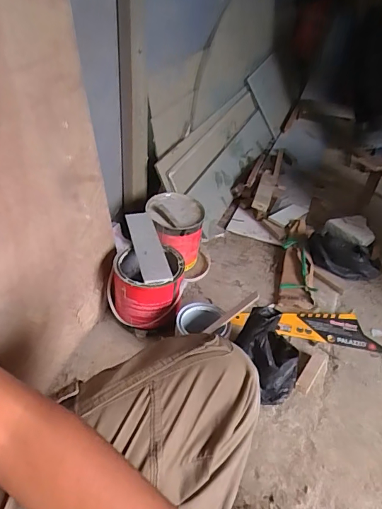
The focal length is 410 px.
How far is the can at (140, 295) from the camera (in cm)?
90.5
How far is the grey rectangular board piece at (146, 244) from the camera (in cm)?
89.7
